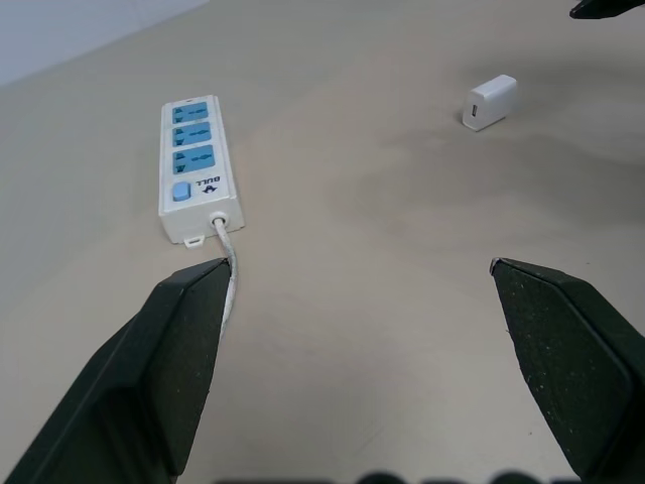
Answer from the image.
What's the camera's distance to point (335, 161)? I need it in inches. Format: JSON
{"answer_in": 13.9}
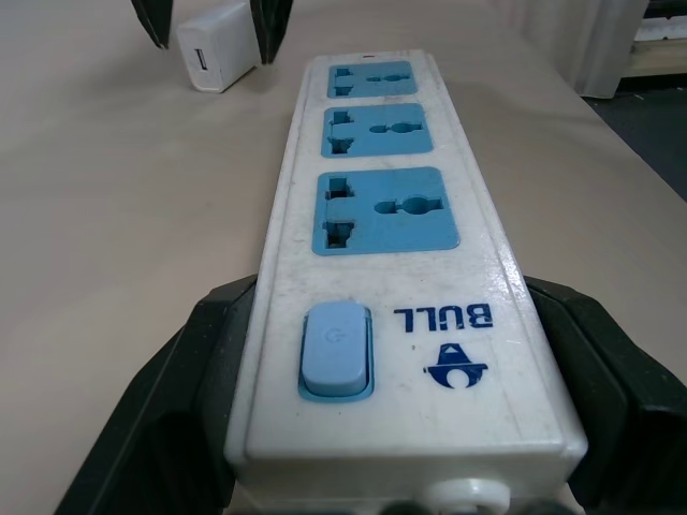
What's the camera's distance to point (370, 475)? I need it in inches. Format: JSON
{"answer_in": 2.5}
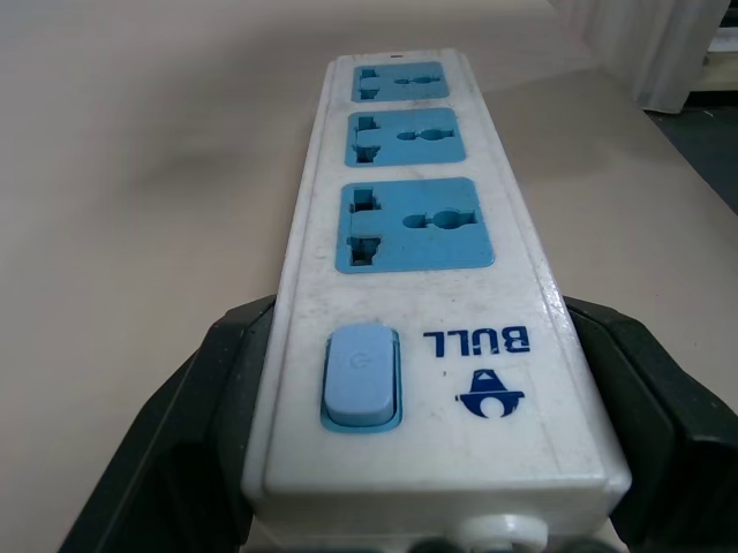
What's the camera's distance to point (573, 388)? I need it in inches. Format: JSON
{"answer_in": 2.7}
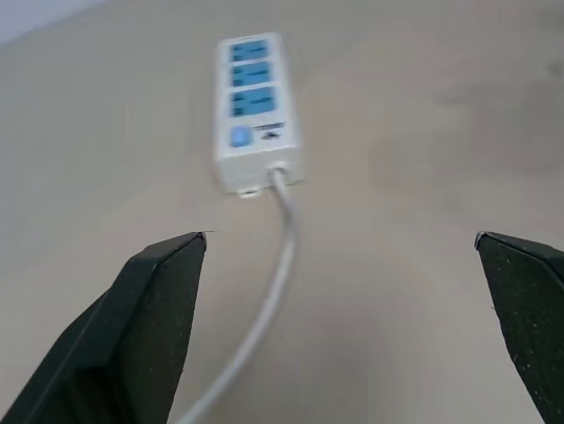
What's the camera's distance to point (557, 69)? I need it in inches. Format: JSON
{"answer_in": 13.1}
